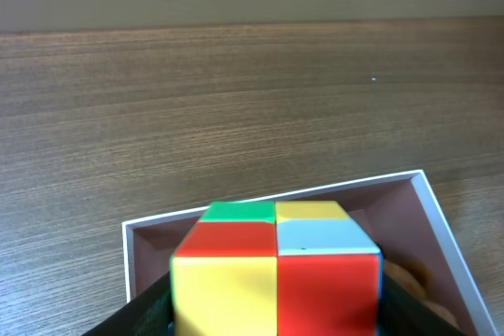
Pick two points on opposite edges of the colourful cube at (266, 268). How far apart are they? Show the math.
Actual span: about 5.0 cm
Opposite edges: (171, 268), (381, 268)
Span in pixels = 381 - 171 = 210 px
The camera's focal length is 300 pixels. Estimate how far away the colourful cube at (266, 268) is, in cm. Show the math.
Depth = focal length * actual span / span in pixels = 300 * 5.0 / 210 = 7.1 cm
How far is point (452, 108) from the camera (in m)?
0.366
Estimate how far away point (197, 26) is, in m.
0.348
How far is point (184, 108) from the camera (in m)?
0.301
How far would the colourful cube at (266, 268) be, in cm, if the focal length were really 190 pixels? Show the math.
Depth = focal length * actual span / span in pixels = 190 * 5.0 / 210 = 4.5 cm
